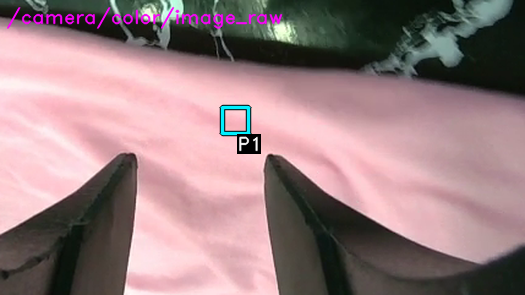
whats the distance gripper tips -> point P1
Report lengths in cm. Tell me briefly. Looks like 5.5 centimeters.
